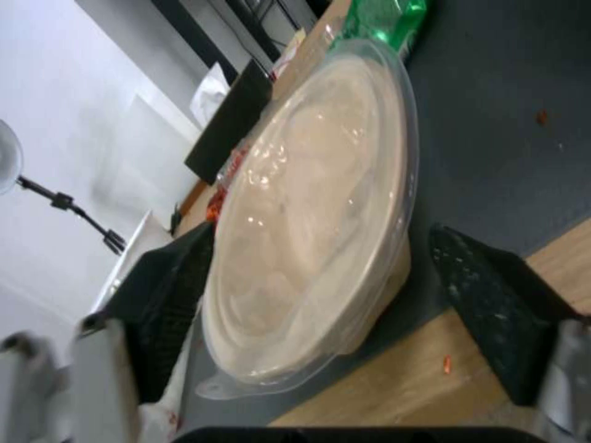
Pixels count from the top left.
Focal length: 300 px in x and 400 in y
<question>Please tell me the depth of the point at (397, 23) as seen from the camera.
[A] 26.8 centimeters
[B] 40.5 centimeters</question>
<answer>A</answer>
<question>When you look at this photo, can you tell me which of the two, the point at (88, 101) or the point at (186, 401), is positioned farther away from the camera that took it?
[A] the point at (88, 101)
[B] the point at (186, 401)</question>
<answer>A</answer>
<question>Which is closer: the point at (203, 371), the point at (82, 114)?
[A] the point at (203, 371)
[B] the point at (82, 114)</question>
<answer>A</answer>
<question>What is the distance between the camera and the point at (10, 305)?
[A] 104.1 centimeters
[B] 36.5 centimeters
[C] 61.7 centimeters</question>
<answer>A</answer>
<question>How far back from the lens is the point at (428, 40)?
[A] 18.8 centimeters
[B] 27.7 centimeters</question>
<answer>B</answer>
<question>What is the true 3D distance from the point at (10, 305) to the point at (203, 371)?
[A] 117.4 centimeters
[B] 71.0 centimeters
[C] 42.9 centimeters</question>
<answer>A</answer>
